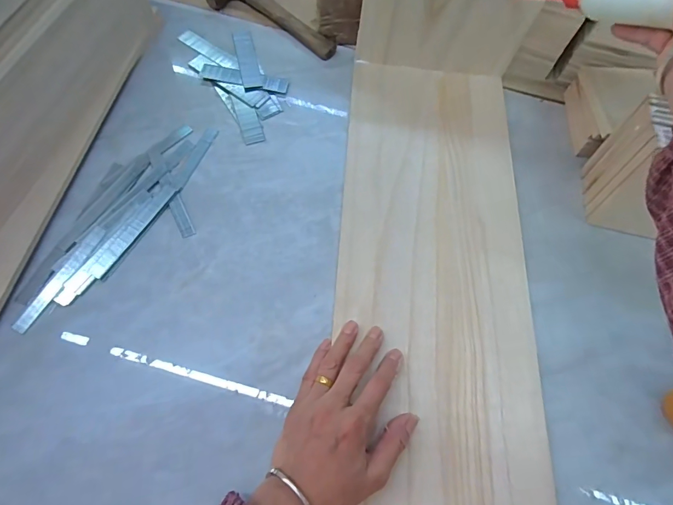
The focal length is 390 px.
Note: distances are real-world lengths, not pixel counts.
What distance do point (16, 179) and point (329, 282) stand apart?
1.046 feet

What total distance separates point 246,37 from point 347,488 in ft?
1.758

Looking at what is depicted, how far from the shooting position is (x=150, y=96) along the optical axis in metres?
0.473

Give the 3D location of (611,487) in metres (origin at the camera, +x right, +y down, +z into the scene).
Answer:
(0.239, 0.203, 0.337)

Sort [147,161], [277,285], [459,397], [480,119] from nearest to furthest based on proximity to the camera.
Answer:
[459,397] → [277,285] → [147,161] → [480,119]

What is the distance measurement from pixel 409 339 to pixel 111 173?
361 millimetres

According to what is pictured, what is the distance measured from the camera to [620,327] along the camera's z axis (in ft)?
1.292

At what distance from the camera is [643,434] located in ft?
1.167

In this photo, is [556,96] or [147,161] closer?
[147,161]

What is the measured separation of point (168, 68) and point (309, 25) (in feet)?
0.634

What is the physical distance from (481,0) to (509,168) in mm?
184

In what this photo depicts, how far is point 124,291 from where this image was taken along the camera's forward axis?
37.4 cm

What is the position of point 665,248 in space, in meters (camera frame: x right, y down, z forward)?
(0.213, -0.002, 0.252)

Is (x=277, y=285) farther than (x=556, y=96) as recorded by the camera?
No

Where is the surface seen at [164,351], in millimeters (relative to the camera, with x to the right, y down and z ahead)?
(-156, 89, 351)

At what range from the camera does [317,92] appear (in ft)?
1.625

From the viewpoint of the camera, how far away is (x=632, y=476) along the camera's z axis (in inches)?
13.56

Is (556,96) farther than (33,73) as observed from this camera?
Yes

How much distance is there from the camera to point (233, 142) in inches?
17.94

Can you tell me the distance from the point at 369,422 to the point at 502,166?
1.063ft

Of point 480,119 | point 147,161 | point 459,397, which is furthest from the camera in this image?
point 480,119

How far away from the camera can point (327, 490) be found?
0.923 ft

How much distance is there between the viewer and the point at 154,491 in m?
0.313
